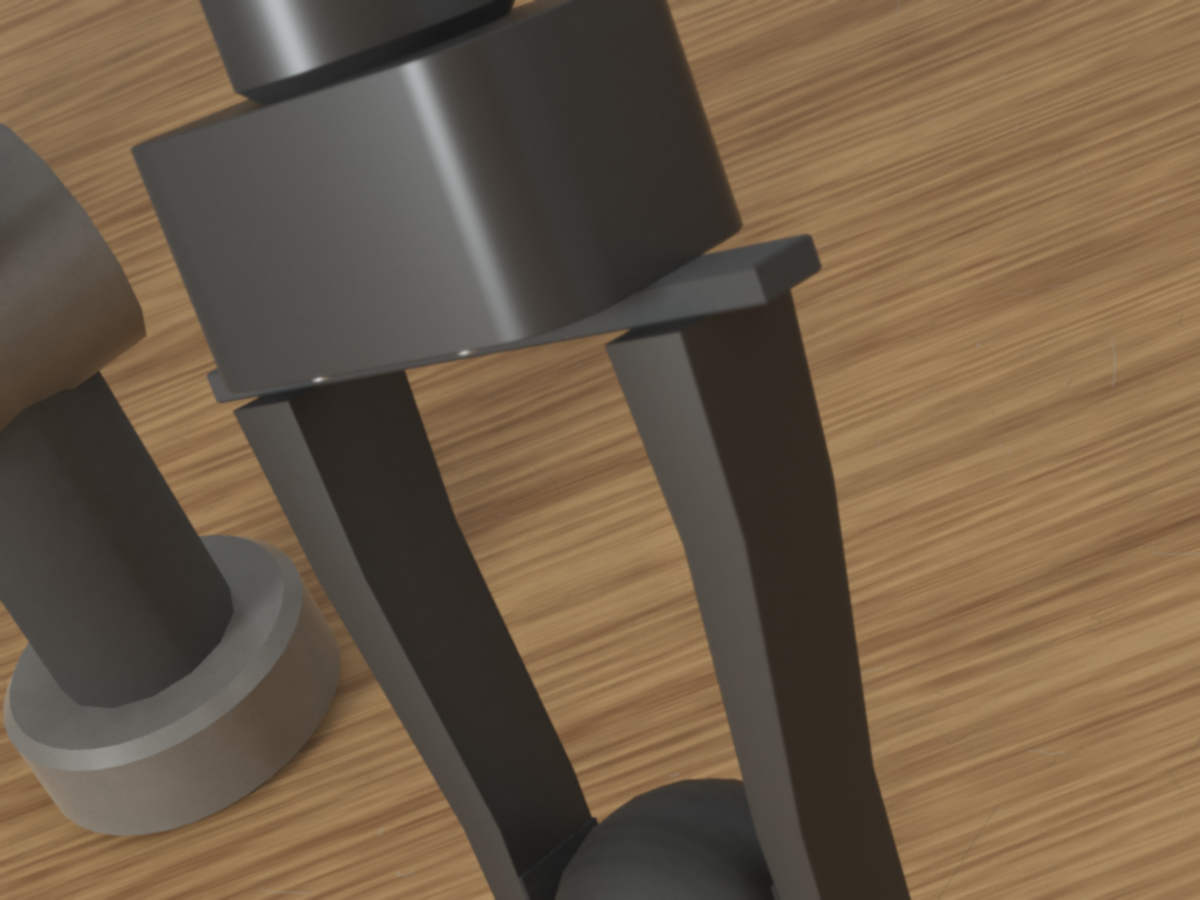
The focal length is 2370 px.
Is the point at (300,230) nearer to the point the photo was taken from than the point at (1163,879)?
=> yes
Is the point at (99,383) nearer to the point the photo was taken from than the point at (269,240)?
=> no
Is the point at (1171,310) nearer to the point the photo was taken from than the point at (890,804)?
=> no
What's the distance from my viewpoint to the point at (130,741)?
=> 64.5 centimeters
